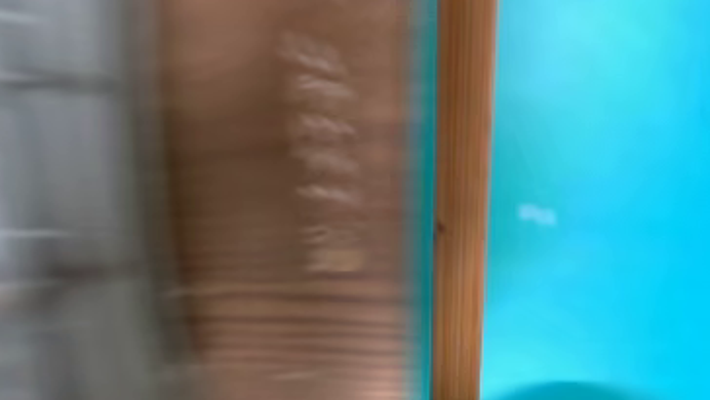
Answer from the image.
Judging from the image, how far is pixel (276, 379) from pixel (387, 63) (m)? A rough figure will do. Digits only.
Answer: 0.13
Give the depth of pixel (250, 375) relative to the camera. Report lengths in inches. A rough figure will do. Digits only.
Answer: 10
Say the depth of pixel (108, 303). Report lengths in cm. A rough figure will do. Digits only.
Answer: 25
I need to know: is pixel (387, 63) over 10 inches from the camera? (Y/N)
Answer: N.
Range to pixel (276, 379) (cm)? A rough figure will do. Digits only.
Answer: 25
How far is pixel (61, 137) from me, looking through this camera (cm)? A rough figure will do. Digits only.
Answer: 23
